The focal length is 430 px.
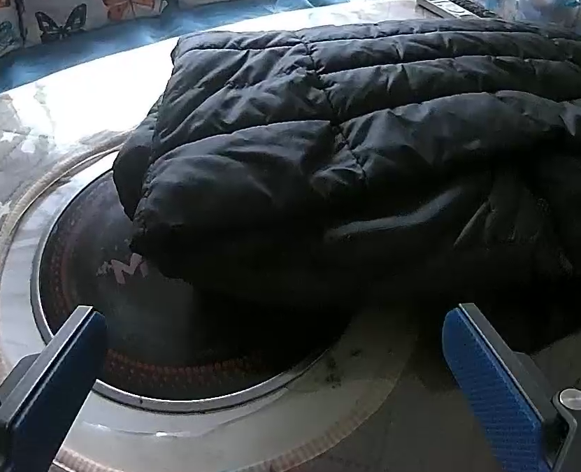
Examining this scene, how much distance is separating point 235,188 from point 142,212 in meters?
0.048

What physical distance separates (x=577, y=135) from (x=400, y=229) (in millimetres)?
146

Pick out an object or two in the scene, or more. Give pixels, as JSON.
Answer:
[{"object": "round glass turntable", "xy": [161, 372]}]

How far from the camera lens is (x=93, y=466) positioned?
18.3 centimetres

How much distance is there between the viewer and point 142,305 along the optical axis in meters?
0.260

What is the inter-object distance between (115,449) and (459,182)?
0.751ft

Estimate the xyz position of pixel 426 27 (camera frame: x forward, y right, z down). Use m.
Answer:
(0.309, 0.114, -0.166)

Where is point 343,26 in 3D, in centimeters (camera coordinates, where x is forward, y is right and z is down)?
(31.6, 4.5, -16.7)

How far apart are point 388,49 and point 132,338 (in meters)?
0.254

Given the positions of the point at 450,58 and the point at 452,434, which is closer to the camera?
the point at 452,434

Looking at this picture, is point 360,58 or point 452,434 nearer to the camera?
point 452,434

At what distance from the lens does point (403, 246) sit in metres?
0.199

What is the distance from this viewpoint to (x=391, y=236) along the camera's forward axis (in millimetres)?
200

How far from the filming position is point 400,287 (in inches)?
7.96

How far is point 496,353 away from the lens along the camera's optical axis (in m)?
0.089

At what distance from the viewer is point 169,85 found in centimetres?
25.9

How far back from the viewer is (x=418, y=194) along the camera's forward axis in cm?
21.3
